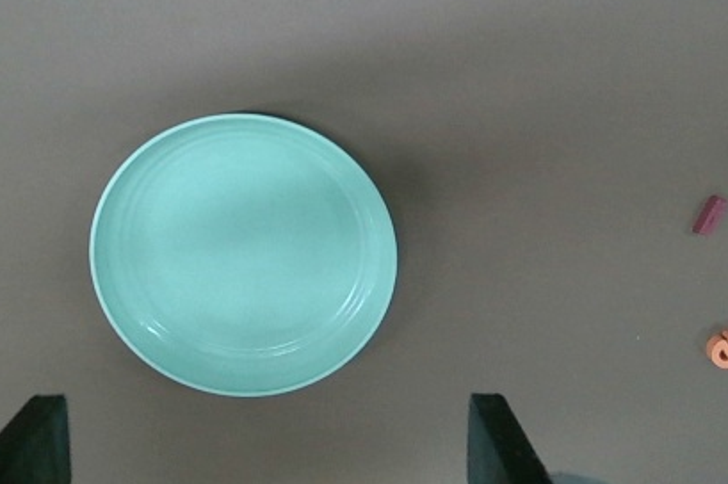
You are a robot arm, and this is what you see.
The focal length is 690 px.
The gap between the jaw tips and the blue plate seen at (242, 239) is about 0.30 meters.
